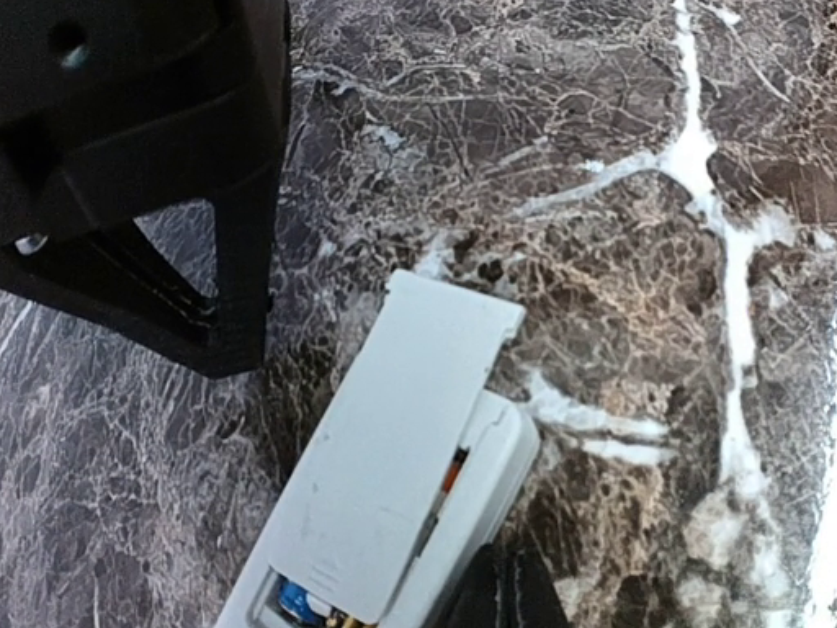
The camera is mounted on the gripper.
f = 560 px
The left/right gap between the gripper fingers and the remote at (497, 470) measures 2 mm to the left.
The blue battery is located 40 mm from the end effector's fingertips.
Judging by eye, the remote is 86 mm from the camera.
